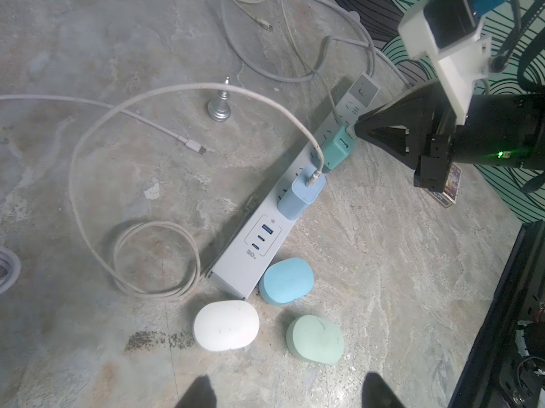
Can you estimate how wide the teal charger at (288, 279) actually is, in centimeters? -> 4.0 centimeters.
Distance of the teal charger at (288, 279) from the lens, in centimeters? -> 28.7 centimeters.
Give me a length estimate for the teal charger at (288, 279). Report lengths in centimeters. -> 6.1 centimeters.
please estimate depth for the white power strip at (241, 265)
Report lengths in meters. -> 0.267 meters.
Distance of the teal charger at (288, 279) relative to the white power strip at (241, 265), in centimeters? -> 5.2 centimeters.
